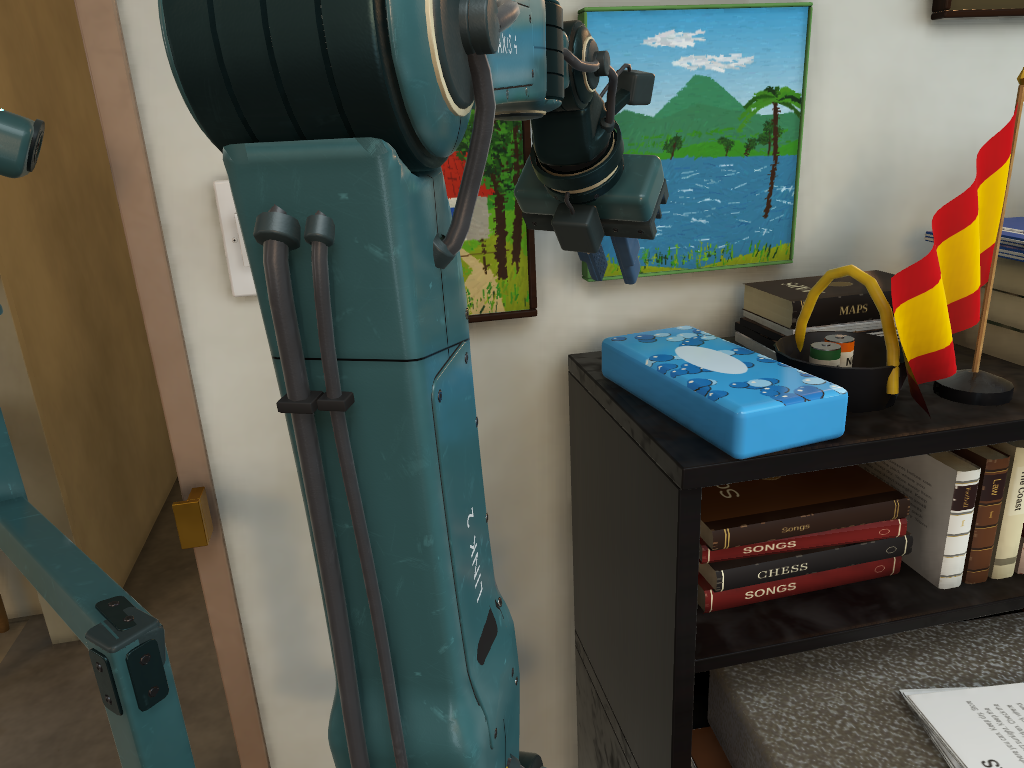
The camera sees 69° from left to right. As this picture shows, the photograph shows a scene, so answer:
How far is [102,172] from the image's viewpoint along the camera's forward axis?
2767mm

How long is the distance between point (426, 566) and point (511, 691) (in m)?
0.112

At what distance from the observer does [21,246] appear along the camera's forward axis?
2032mm

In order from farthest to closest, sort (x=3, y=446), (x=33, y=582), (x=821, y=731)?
(x=821, y=731), (x=3, y=446), (x=33, y=582)

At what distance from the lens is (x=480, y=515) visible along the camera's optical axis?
29.0 cm

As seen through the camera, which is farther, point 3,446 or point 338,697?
point 3,446

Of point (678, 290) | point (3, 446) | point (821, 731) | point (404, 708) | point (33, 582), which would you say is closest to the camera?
point (404, 708)

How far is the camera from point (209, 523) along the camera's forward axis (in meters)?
0.848

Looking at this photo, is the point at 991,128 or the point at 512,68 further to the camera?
the point at 991,128

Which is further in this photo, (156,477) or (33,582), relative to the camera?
(156,477)

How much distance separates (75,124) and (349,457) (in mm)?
2879

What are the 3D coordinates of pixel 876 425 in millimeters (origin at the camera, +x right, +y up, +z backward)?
(314, -36, -639)

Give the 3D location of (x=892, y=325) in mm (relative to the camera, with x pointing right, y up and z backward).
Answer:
(330, 51, -642)

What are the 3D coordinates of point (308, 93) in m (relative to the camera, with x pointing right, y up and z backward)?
(-0.051, 0.073, -0.186)

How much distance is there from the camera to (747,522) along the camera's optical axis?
0.706m

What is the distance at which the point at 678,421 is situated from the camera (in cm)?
65.5

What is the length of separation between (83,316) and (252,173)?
8.487ft

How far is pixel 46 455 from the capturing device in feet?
6.697

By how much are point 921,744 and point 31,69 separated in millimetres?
2715

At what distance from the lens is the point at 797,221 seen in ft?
2.971

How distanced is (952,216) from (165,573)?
2.616 m

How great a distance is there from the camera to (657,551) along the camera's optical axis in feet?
2.150

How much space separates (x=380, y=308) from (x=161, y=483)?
3.193 metres
